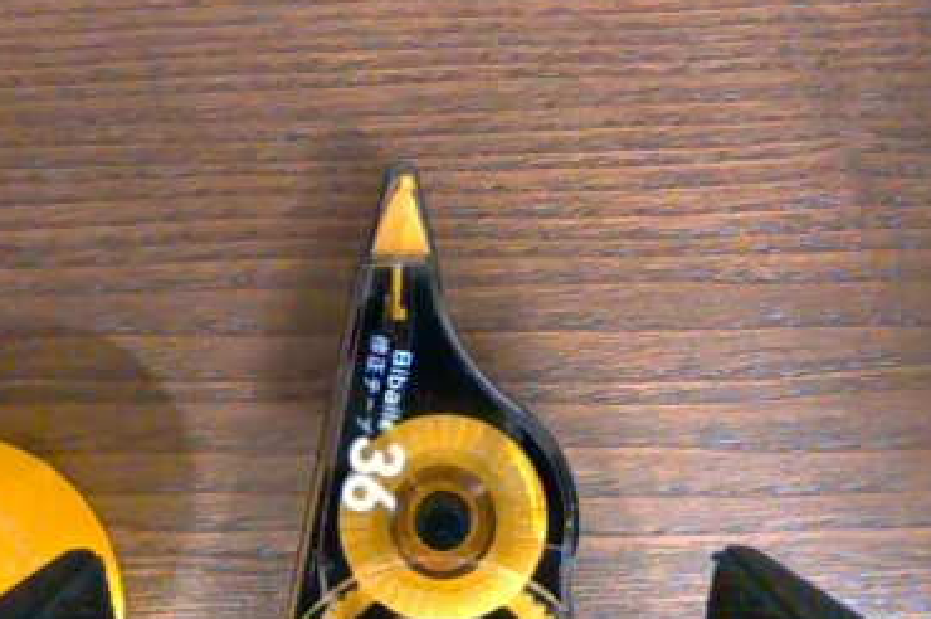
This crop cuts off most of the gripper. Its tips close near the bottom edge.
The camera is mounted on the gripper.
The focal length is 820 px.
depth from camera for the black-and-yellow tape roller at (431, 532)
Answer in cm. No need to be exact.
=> approximately 11 centimeters
